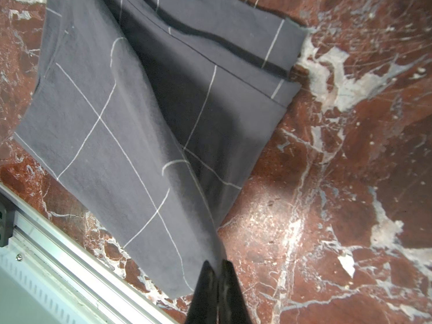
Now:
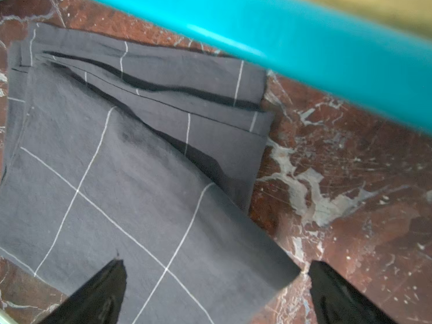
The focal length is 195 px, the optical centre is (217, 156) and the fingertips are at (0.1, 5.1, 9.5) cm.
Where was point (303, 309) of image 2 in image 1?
[320, 200]
